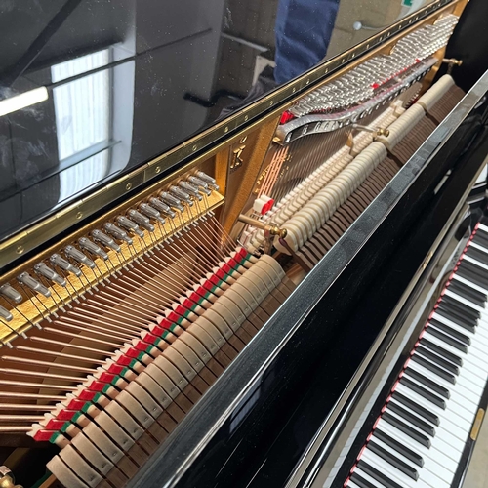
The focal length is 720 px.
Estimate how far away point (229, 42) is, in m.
0.945
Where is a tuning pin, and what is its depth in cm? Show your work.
Pixel: (33, 284)
Endpoints: (19, 275), (50, 295)
Size in pixels = √((50 − 19)² + (295 − 275)²) = 37 px
True size ≈ 3.9 cm
Depth = focal length × true size / size in pixels = 720 × 3.9 / 37 = 75.9 cm
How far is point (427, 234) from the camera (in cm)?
113.4
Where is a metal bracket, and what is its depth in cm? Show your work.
Pixel: (366, 129)
Endpoints: (345, 142), (386, 129)
Size in pixels = √((386 − 345)² + (142 − 129)²) = 43 px
True size ≈ 7.9 cm
Depth = focal length × true size / size in pixels = 720 × 7.9 / 43 = 132.3 cm
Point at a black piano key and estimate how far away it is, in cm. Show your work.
Pixel: (393, 461)
Endpoints: (368, 443), (418, 477)
Size in pixels = √((418 − 368)² + (477 − 443)²) = 60 px
True size ≈ 8.8 cm
Depth = focal length × true size / size in pixels = 720 × 8.8 / 60 = 105.6 cm
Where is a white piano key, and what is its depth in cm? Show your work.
Pixel: (422, 450)
Endpoints: (377, 426), (458, 460)
Size in pixels = √((458 − 377)² + (460 − 426)²) = 88 px
True size ≈ 13.2 cm
Depth = focal length × true size / size in pixels = 720 × 13.2 / 88 = 108.0 cm
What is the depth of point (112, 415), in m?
0.808
